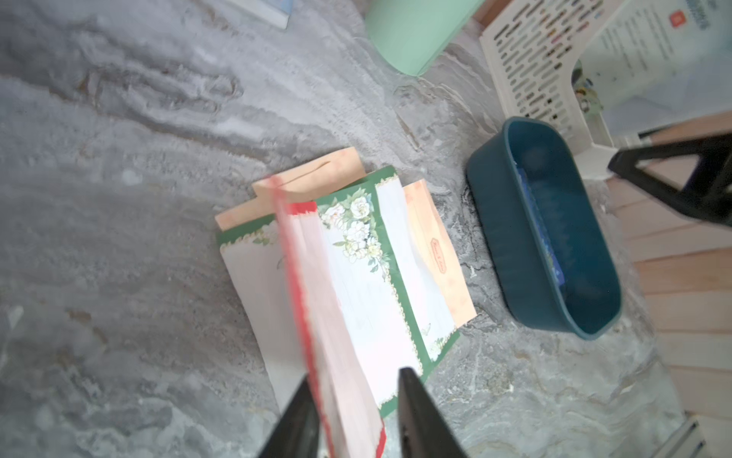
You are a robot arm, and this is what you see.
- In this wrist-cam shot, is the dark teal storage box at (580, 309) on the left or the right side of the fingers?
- Right
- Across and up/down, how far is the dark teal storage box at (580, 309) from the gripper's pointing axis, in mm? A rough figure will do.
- 277mm right / 134mm down
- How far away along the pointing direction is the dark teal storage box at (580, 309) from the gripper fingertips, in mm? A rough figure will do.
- 183mm
